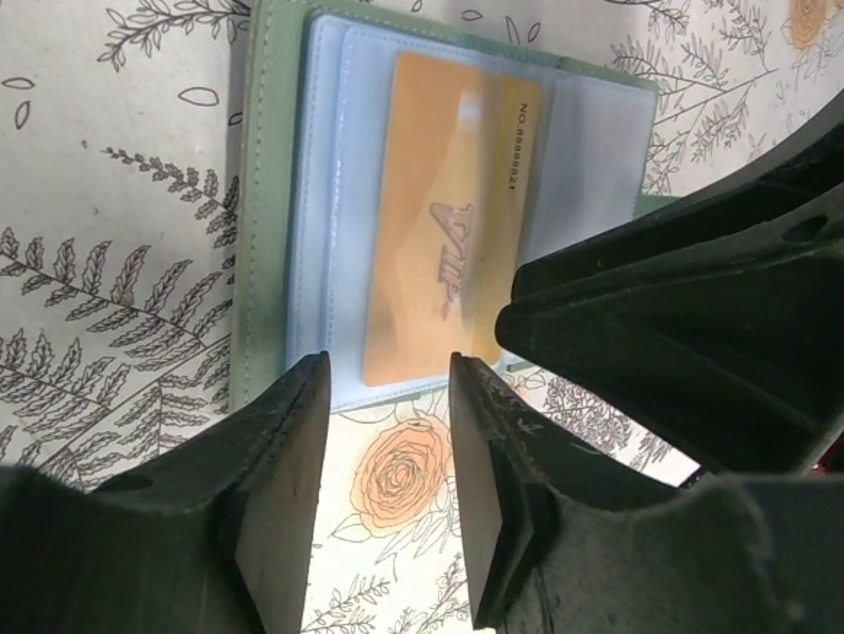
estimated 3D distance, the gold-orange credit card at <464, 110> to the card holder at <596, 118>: 60 mm
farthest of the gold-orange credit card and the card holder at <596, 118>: the card holder
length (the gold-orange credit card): 86 mm
